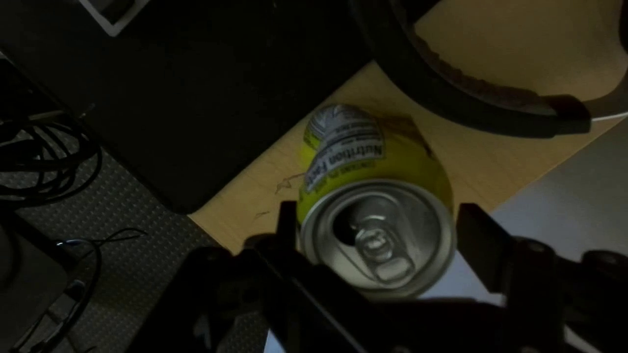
Input: Which is nearest the camera out of the point at (385,297) and the point at (447,36)?
Output: point at (385,297)
Input: Tell me which of the point at (360,264) and the point at (230,209) is more distant from the lens.
Output: point at (230,209)
Input: What's the camera depth reading for the soda can located at (378,206)? I need it in centimeters. Digits only.
Output: 13.6
Input: From the camera, how far is the point at (149,258)? I need it in centimeters. Digits only.
Output: 120.7
Input: Could you estimate how far the point at (148,285) is from the camera? I need it in centimeters. Digits only.
Output: 124.7
Input: How far off is the point at (447,36) from the soda can located at (378,206)? I need it in centimeters. Digits only.
Output: 13.3
Input: what depth is the point at (402,242) at
I need it in centimeters. Digits only.
Output: 13.8
